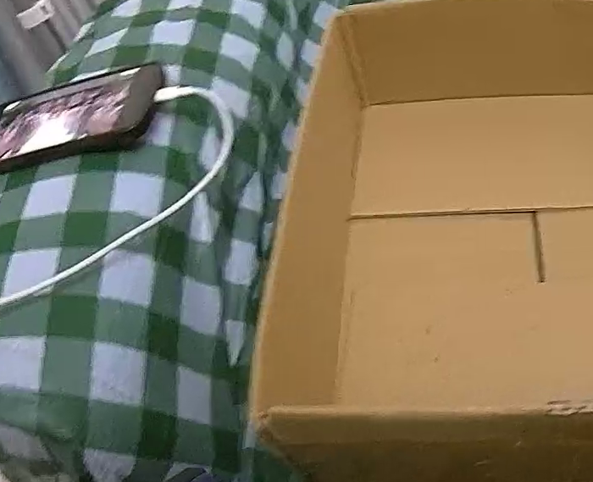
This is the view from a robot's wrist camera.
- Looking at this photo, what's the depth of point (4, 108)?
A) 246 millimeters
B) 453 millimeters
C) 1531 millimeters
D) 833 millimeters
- B
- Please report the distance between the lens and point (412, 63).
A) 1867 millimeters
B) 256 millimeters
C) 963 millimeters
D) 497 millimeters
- D
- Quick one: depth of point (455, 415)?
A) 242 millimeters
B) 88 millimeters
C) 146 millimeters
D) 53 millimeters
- A
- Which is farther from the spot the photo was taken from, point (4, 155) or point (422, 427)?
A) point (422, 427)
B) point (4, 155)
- B
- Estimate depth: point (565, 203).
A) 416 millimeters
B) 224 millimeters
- A
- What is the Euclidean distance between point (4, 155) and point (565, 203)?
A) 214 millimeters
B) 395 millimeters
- B
